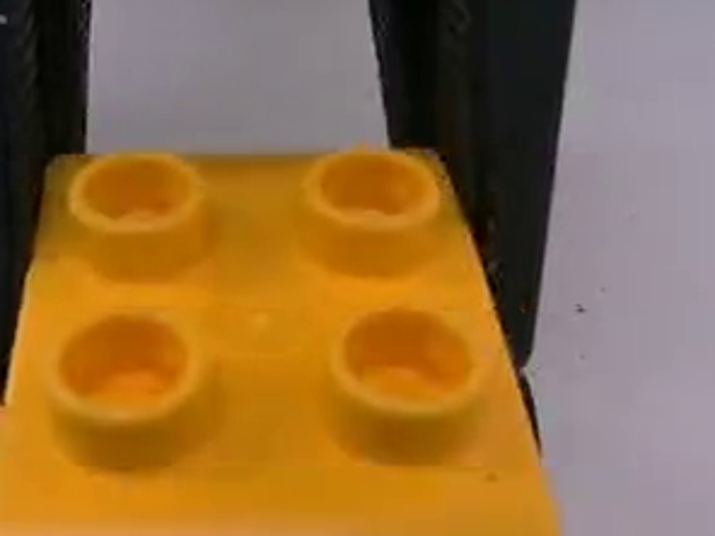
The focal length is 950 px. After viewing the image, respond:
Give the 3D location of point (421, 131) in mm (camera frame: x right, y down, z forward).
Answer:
(6, -13, 96)

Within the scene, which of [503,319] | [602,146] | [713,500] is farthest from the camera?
[602,146]

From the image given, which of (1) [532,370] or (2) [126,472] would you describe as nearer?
(2) [126,472]

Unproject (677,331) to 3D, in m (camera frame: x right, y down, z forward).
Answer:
(0.049, 0.010, 0.152)

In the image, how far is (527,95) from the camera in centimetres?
7.3

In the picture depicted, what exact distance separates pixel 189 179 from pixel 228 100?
0.120 metres

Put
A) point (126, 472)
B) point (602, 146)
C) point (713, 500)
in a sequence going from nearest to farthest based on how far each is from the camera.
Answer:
point (126, 472), point (713, 500), point (602, 146)

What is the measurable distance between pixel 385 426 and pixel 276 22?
0.166m

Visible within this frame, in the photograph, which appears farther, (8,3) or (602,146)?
(602,146)

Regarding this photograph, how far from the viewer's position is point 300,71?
0.197m

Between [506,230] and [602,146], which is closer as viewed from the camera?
[506,230]

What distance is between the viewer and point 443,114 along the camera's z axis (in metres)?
0.078

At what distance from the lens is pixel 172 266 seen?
68mm

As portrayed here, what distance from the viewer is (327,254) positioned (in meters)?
0.069

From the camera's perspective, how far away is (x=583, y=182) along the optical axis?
17.8 centimetres

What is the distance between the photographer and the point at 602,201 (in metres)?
0.174

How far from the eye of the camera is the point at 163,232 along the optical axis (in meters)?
0.067

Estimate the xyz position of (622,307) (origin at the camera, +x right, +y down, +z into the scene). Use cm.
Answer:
(4.1, 0.7, 15.5)

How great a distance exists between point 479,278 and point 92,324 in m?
0.027

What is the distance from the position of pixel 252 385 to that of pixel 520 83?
30 millimetres

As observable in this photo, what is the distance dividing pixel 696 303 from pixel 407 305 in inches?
4.13

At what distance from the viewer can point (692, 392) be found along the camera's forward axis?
0.472ft
